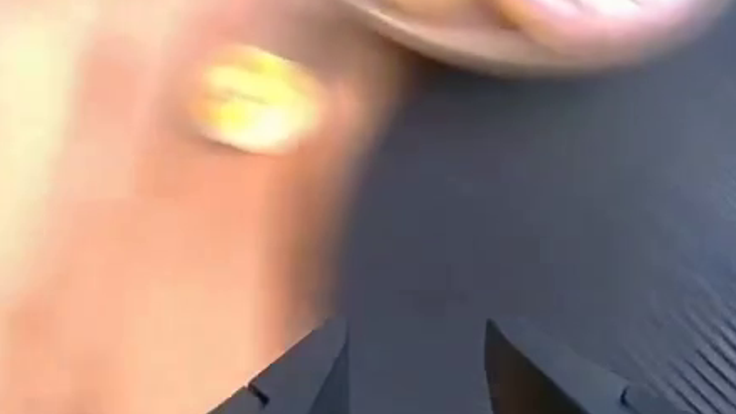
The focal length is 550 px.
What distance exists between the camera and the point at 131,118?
264mm

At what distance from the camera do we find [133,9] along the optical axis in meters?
0.303

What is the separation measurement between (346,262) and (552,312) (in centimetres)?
8.1

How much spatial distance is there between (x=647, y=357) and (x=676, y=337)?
14mm

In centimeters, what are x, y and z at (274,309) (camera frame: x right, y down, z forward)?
(-3.6, 4.0, 20.9)

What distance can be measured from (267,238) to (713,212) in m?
0.180

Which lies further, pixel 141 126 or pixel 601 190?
pixel 141 126

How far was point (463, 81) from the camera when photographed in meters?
0.258

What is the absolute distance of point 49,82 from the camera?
28.0 cm

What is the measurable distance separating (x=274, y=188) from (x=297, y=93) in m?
0.053

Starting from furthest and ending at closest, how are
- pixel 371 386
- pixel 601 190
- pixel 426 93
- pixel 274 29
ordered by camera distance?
pixel 274 29
pixel 426 93
pixel 601 190
pixel 371 386

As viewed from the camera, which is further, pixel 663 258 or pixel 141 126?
pixel 141 126

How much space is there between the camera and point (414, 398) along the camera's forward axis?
185 millimetres

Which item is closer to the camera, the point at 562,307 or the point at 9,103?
the point at 562,307

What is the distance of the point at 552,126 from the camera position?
0.791 feet

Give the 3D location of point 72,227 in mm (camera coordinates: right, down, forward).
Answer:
(-127, 9, 235)

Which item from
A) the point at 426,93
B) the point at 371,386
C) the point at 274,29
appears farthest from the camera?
the point at 274,29

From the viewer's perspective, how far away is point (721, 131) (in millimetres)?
233

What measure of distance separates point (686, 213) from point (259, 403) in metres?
0.205

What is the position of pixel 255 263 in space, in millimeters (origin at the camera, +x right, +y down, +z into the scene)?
(-45, 23, 220)

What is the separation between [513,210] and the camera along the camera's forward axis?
0.724ft

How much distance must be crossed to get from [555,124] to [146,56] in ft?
0.672

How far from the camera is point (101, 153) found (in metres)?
0.254
